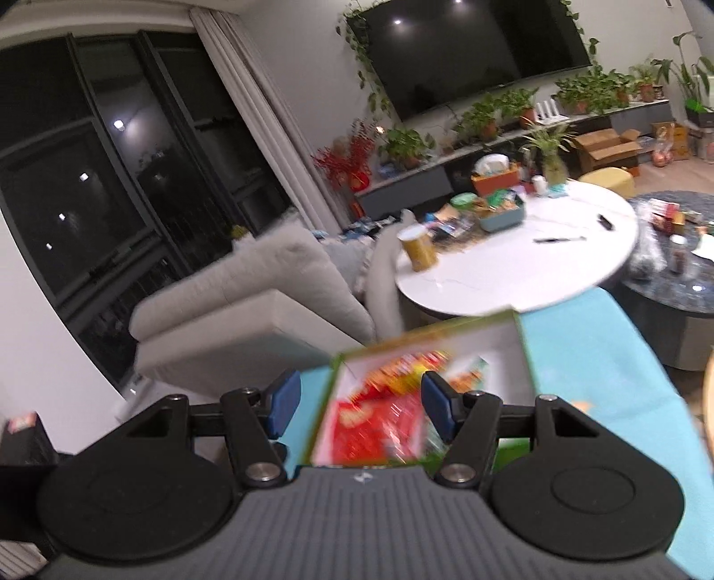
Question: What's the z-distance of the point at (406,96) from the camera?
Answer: About 2.05m.

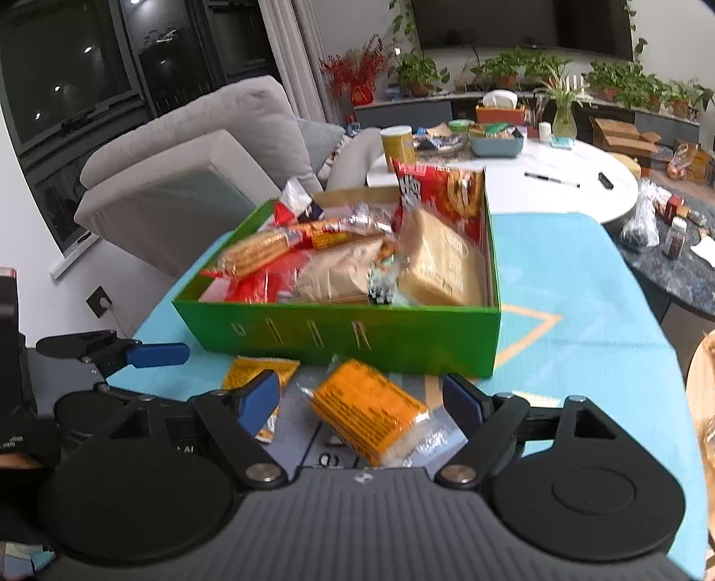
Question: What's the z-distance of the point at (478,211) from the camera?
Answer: About 0.31m.

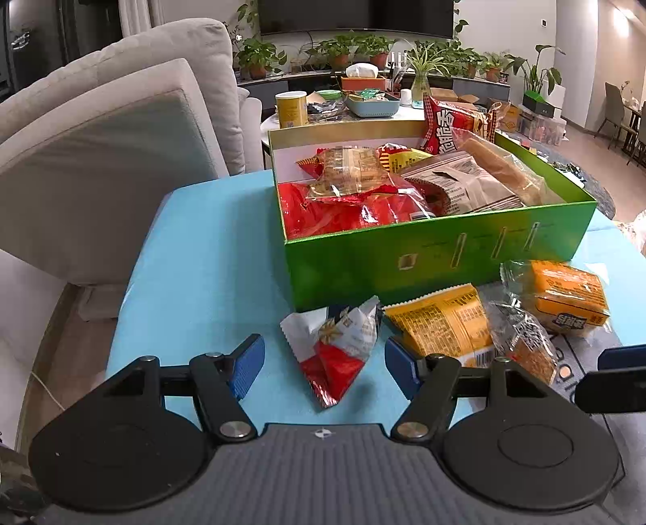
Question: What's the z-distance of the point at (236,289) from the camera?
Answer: About 0.23m.

